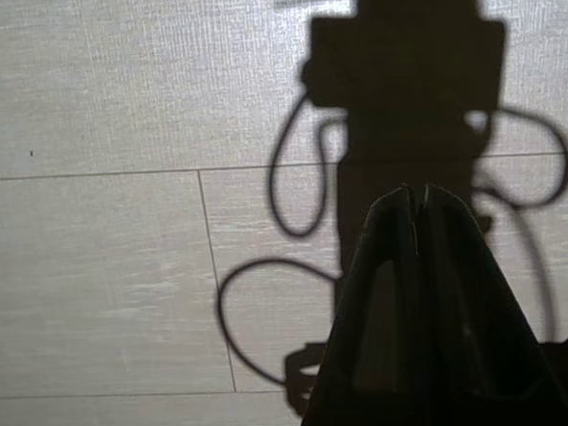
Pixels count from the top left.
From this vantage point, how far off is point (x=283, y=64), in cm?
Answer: 41.9 centimetres from the camera.
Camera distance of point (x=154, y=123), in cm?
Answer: Close to 44.6 centimetres.
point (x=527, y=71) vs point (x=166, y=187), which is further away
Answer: Point (x=166, y=187) is the farther one.
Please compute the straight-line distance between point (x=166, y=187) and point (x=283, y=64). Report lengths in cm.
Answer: Around 12.3 centimetres.
